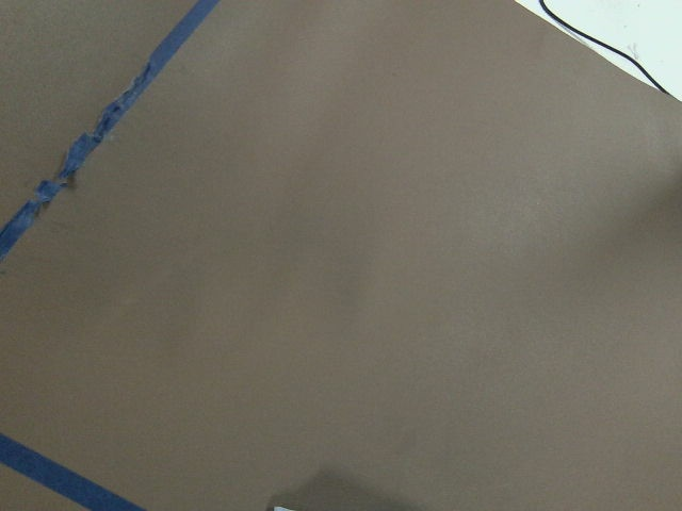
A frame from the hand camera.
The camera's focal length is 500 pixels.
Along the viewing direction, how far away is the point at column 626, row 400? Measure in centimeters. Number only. 30
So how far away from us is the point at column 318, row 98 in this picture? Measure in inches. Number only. 12
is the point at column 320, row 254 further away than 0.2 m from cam Yes
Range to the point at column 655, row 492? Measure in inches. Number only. 11
